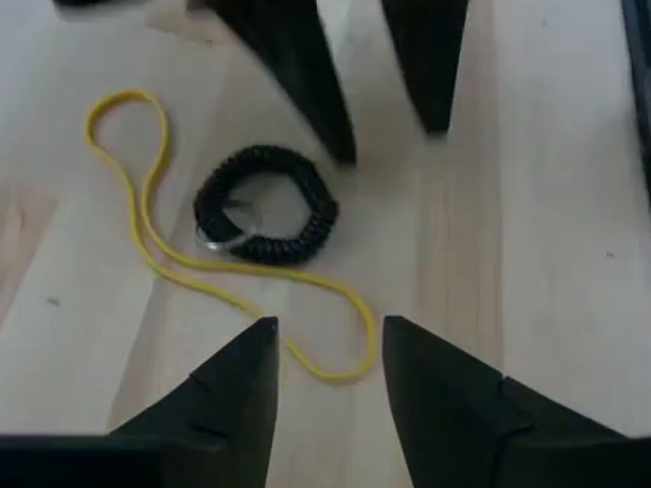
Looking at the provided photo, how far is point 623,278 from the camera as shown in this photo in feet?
0.58

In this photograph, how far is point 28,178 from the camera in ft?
0.55

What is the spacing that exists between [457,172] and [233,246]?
90 mm

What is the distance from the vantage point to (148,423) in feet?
0.19

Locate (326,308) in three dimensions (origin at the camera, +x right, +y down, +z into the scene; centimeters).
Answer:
(0.0, 2.1, 15.6)

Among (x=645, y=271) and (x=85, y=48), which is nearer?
(x=645, y=271)

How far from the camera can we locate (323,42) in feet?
0.46

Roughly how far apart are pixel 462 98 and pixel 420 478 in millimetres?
159

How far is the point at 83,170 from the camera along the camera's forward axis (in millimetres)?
171

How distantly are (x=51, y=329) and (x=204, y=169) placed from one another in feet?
0.24

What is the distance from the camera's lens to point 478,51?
0.703ft

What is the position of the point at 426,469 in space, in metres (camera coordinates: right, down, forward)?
(0.017, 0.039, 0.084)

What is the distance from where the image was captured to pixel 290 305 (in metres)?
0.15

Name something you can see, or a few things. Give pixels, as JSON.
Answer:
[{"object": "black coiled band", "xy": [264, 213]}, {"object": "thin yellow rubber band", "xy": [166, 133]}]

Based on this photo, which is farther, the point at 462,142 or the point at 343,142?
the point at 462,142

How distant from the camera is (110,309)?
0.14 metres

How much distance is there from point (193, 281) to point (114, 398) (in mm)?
41
